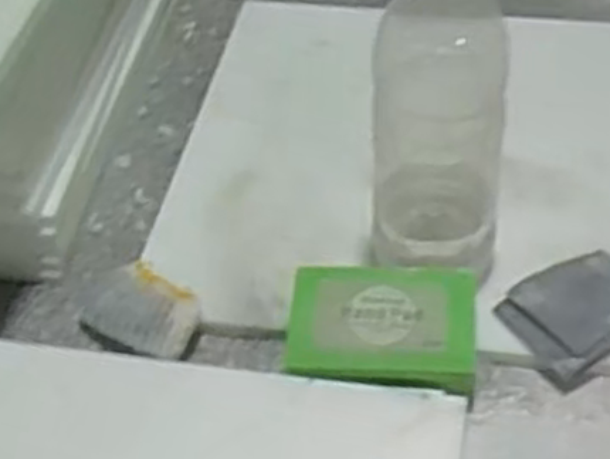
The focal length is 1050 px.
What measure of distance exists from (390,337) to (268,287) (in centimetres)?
8.8

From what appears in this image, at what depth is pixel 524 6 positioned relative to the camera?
0.760 m

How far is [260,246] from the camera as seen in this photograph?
1.938 ft

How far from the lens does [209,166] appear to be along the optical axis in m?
0.654

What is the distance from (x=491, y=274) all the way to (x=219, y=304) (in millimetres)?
147

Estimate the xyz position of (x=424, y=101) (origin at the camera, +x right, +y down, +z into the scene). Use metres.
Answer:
(0.055, -0.059, 0.484)

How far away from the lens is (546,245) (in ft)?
1.907

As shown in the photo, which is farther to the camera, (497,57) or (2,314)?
(2,314)

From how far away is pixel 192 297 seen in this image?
560mm

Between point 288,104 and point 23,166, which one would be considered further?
point 288,104

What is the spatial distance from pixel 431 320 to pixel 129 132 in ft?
0.867

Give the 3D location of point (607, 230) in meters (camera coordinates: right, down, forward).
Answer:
(0.172, 0.001, 0.593)

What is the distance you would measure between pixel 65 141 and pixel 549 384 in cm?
29.0

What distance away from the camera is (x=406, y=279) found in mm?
535

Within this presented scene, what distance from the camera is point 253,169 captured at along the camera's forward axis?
65.7 centimetres

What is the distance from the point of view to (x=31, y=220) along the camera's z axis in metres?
0.563

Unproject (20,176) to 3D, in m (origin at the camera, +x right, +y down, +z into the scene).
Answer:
(-0.148, -0.027, 0.554)

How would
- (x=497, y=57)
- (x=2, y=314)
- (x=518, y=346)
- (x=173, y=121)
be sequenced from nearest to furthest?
1. (x=497, y=57)
2. (x=518, y=346)
3. (x=2, y=314)
4. (x=173, y=121)

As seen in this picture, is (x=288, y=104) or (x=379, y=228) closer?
(x=379, y=228)

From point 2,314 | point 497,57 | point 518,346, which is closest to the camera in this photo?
point 497,57

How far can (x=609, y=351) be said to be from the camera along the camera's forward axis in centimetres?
52.5

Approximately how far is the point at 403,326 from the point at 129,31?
0.291m

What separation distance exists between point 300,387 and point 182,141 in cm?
22.9
